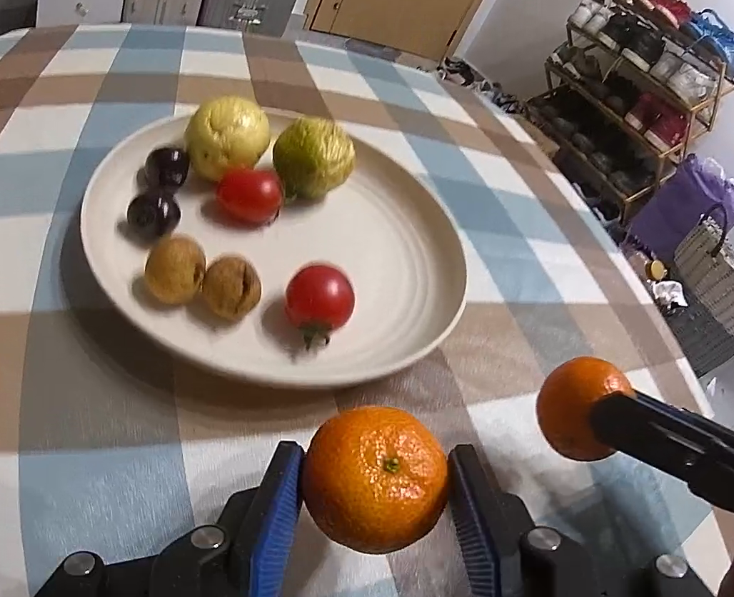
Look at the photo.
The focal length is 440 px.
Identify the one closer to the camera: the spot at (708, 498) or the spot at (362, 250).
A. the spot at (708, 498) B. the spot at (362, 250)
A. the spot at (708, 498)
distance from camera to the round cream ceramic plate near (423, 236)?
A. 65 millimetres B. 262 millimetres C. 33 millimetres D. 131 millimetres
B. 262 millimetres
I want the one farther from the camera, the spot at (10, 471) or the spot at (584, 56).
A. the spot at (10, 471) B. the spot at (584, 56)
B. the spot at (584, 56)
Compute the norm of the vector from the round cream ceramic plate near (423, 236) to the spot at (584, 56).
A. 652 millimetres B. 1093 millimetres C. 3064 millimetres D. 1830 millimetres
D. 1830 millimetres
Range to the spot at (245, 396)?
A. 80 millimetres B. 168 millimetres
B. 168 millimetres
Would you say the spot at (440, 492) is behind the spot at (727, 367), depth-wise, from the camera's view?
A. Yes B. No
B. No
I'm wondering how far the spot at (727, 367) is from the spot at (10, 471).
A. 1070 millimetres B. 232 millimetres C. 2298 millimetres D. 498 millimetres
C. 2298 millimetres
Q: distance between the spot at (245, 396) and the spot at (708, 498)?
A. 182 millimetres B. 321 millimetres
A. 182 millimetres
